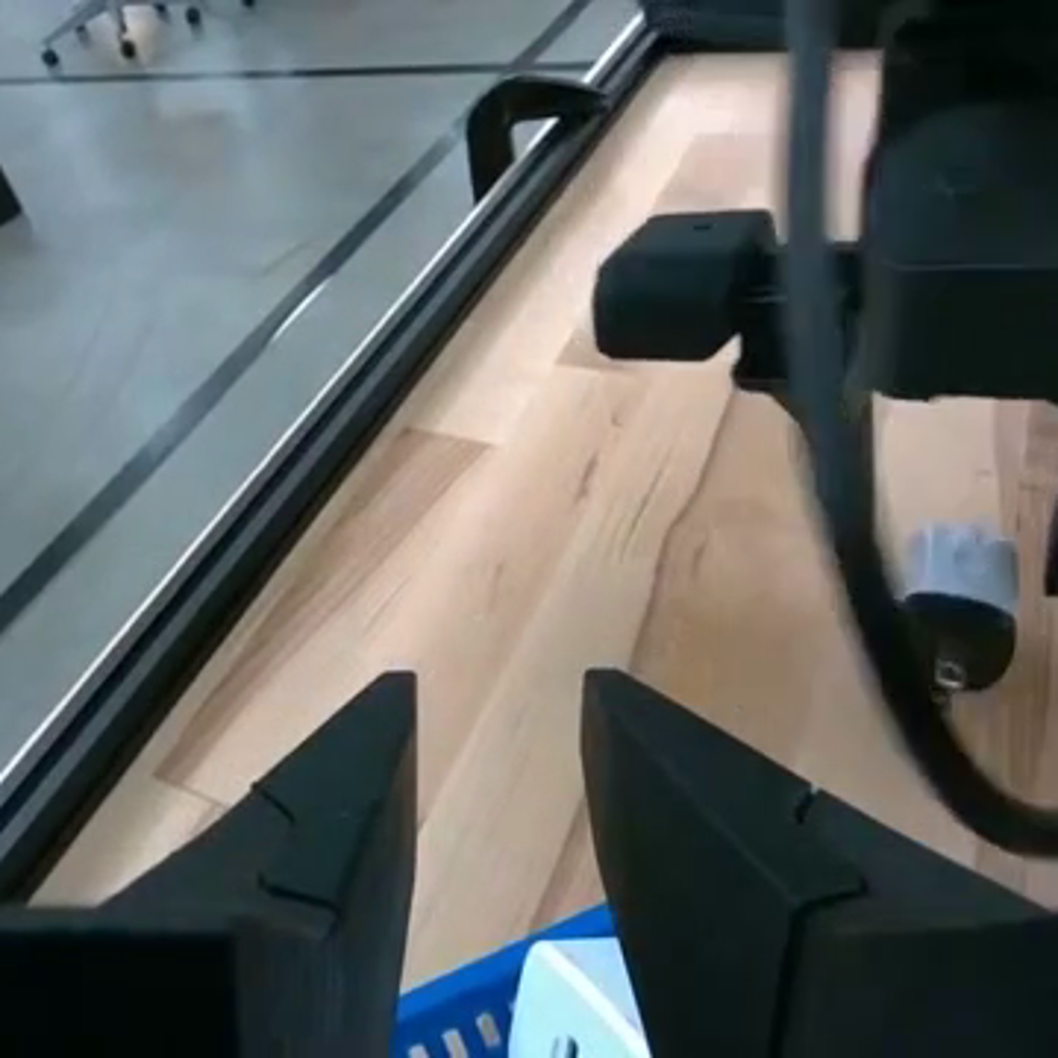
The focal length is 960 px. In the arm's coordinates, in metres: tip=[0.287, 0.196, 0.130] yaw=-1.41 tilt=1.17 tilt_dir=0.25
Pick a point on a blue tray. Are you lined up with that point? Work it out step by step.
Blue tray: at (501, 1012)
Going straight down, the gripper lands at: (571, 947)
Gap right in the picture ~ -0.014 m
Gap up in the picture ~ -0.002 m
Picture right, in the arm's axes = (cos(yaw), sin(yaw)) = (cos(-1.41), sin(-1.41)) = (0.160, -0.987)
Picture up, in the arm's axes = (-sin(yaw), cos(yaw)) = (0.987, 0.160)
Move = gap right * picture right + gap up * picture up = -0.014 * (0.160, -0.987) + (-0.002) * (0.987, 0.160) = (-0.004, 0.013) m
New position = tip + move = (0.287, 0.196) + (-0.004, 0.013) = (0.283, 0.209) m
Distance to move = sqrt((-0.004)**2 + 0.013**2) = 0.014 m
Lined up (within 0.02 m)? 0.014 < 0.02, so yes
